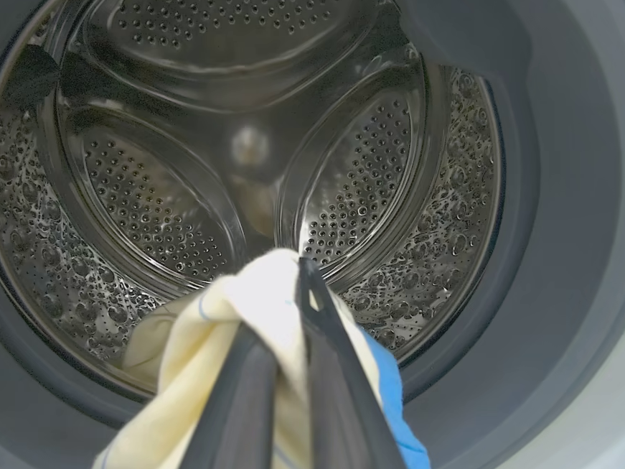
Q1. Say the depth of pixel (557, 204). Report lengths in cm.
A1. It's roughly 13.8 cm from the lens.

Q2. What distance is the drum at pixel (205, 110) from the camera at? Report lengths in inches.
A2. The depth is 16.2 in.

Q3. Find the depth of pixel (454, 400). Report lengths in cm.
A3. Its depth is about 20.5 cm.

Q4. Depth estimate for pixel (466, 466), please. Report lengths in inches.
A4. Around 7.3 in.

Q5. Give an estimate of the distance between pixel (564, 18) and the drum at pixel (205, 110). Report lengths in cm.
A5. I'd say 38.9 cm.

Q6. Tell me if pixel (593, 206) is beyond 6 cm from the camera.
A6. Yes.

